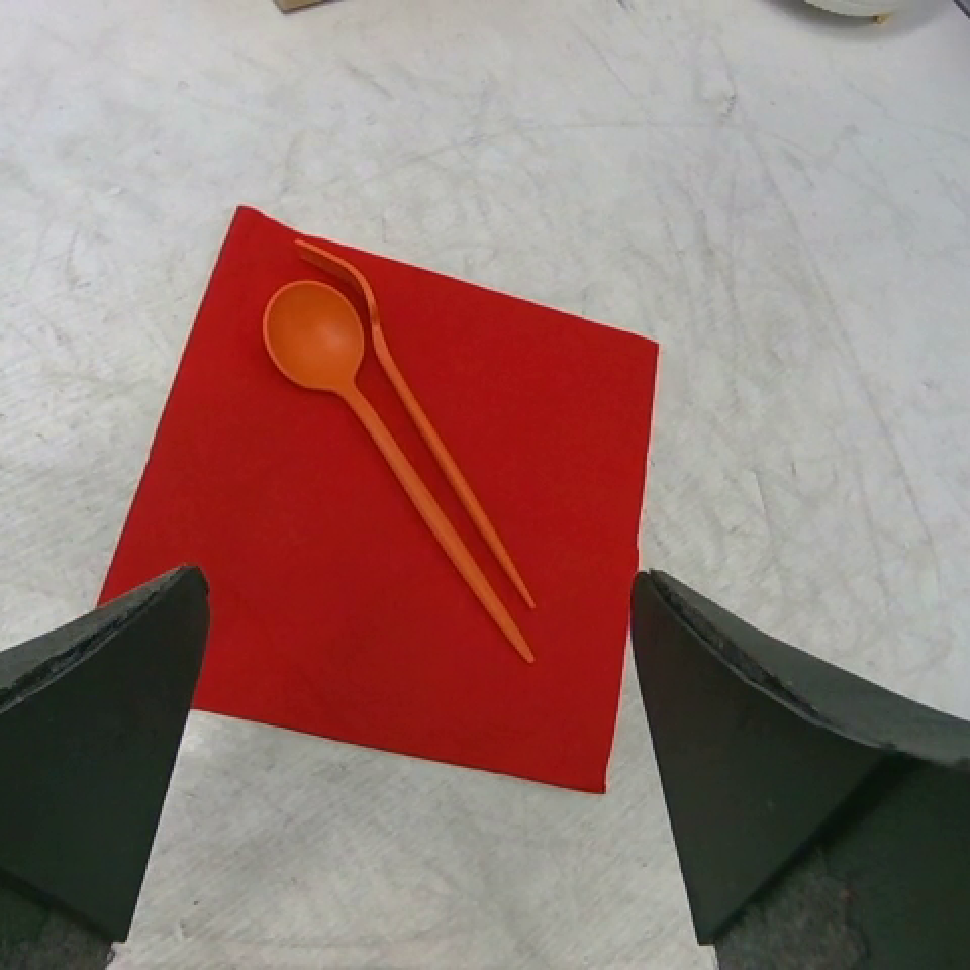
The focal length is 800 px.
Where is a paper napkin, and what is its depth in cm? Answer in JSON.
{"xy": [273, 576], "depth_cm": 29.6}
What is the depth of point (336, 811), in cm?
27.8
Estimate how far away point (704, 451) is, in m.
0.360
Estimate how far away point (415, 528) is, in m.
0.315
